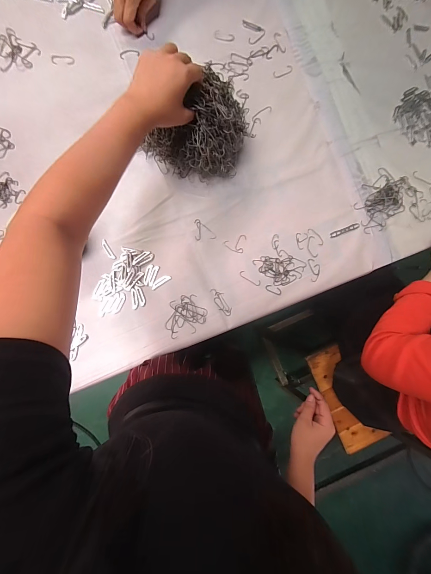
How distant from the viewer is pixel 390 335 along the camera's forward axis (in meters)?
0.43

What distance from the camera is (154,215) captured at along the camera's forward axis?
50.4cm

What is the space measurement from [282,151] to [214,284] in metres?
0.31

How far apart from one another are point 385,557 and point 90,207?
7.169 feet

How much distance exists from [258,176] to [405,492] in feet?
5.90

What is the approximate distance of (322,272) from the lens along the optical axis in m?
0.52

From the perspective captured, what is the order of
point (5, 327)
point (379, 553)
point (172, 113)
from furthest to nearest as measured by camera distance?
point (379, 553) > point (172, 113) > point (5, 327)

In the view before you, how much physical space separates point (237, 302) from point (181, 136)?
12.29 inches

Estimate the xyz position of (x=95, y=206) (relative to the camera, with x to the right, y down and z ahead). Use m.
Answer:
(-0.131, -0.088, 0.284)

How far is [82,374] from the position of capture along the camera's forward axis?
460mm

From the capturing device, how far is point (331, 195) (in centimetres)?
53.3

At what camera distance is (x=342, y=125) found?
0.55 meters

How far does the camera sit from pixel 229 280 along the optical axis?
19.90 inches

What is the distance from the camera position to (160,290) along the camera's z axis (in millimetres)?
495

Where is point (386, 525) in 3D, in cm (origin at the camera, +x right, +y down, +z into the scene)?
(91.7, 127.9, 138.9)

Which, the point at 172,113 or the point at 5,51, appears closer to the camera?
the point at 172,113

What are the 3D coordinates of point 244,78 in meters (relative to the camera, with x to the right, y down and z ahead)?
(0.060, -0.432, 0.538)

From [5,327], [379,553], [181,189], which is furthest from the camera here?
[379,553]

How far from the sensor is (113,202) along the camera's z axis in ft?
1.63

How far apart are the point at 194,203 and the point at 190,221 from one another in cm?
3.6

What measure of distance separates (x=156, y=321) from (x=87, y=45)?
0.57m

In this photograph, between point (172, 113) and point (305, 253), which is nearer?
point (172, 113)
